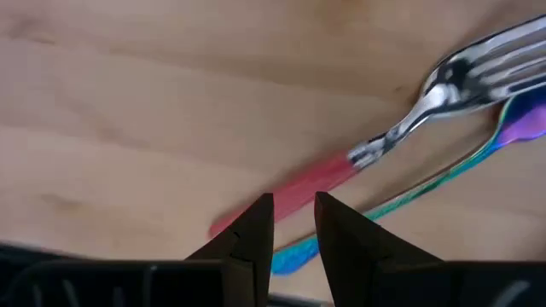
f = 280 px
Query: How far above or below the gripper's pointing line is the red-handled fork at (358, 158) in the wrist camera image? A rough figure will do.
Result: up 0.01 m
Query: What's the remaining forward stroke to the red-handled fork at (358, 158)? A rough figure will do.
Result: 0.02 m
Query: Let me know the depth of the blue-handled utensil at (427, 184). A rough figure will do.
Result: 0.13 m
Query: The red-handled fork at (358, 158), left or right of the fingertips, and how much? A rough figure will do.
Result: right 0.03 m
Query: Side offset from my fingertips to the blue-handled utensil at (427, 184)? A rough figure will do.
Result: right 0.06 m
